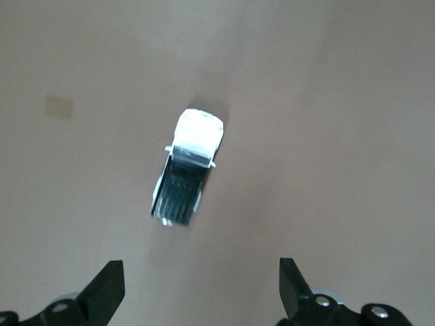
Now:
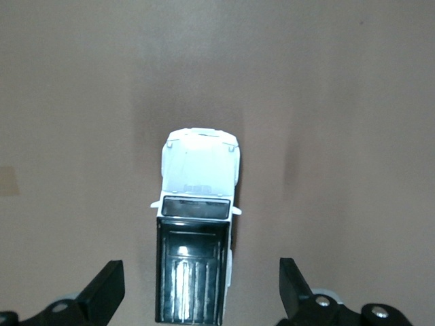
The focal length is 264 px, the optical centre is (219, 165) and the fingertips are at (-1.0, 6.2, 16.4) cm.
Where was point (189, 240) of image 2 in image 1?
[185, 171]
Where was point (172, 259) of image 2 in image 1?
[172, 180]
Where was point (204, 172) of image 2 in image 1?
[201, 137]
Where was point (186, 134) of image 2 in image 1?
[195, 113]
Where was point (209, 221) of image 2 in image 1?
[197, 163]
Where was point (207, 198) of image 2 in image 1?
[198, 153]
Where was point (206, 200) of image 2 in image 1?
[198, 154]
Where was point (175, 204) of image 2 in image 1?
[180, 151]
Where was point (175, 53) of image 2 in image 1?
[200, 63]
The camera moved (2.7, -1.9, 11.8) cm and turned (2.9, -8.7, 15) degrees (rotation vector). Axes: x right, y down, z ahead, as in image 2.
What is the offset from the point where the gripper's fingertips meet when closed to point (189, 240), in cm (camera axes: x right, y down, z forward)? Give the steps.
Match in image 1: (185, 171)
Lens distortion: small
Corrected for the turn = (185, 171) rotated by (-2.9, 8.7, -15) degrees = (229, 188)
Shift in y = 188 - 240 = -52 px
Pixels from centre = 188 - 165 = 23 px
Depth = (focal length * move down - pixels from centre * move ahead) / shift = (264 * (-1.9) - 23 * 11.8) / (-52) = (-501.6 - 271.4) / (-52) = -773 / (-52) = 14.9 cm
Right of the camera = (x - centre x) * depth / focal length = (189 - 219) * 14.9 / 264 = -1.7 cm
Down from the camera = (y - centre y) * depth / focal length = (240 - 165) * 14.9 / 264 = 4.2 cm
From the fingertips = (right, down, depth) - fingertips = (-1.7, 4.2, 14.9) - (-1.0, 6.2, 16.4) = (-0.7, -2.0, -1.5) cm
Is that point where the fingertips would close? no
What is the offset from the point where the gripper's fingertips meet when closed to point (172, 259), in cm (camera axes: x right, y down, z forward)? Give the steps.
Match in image 1: (172, 180)
Lens distortion: small
Corrected for the turn = (172, 180) rotated by (-2.9, 8.7, -15) degrees = (219, 199)
Shift in y = 199 - 259 = -60 px
Pixels from centre = 199 - 165 = 34 px
Depth = (focal length * move down - pixels from centre * move ahead) / shift = (264 * (-1.9) - 34 * 11.8) / (-60) = (-501.6 - 401.2) / (-60) = -902.8 / (-60) = 15.0 cm
Right of the camera = (x - centre x) * depth / focal length = (172 - 219) * 15.0 / 264 = -2.7 cm
Down from the camera = (y - centre y) * depth / focal length = (259 - 165) * 15.0 / 264 = 5.3 cm
From the fingertips = (right, down, depth) - fingertips = (-2.7, 5.3, 15.0) - (-1.0, 6.2, 16.4) = (-1.7, -0.9, -1.4) cm
Is that point where the fingertips would close? yes
